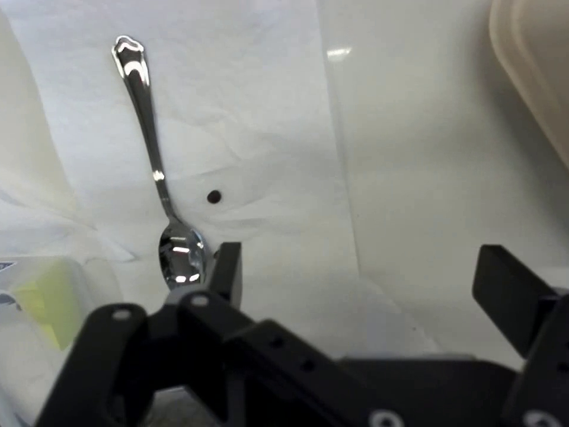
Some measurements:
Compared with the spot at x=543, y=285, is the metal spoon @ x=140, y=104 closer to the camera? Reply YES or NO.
NO

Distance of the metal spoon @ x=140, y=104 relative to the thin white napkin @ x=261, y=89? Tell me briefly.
Close to 7.4cm.

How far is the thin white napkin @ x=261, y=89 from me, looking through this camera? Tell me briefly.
The camera is 24.4cm from the thin white napkin @ x=261, y=89.

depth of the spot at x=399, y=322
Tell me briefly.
Somewhere near 29.3cm.

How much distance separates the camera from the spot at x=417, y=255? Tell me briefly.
Looks like 27.0cm.

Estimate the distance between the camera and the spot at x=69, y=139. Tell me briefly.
Looks like 27.8cm.

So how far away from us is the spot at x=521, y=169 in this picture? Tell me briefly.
I'd estimate 23.7cm.

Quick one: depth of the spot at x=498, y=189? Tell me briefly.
Depth: 24.4cm.

